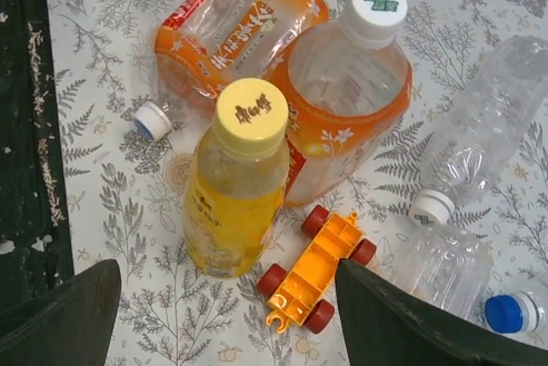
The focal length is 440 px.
Only counting the approach direction, the white cap seen at (372,17) is forward of the fingertip plane by 130 mm.
Compared with the fingertips, the yellow bottle sits off to the side by 3 mm to the right.
The yellow cap seen at (249,122) is located 60 mm from the end effector's fingertips.
The axial distance from the jaws to the yellow bottle is 58 mm.
To be in line with the white cap seen at (372,17), the fingertips should slide 70 mm to the right.
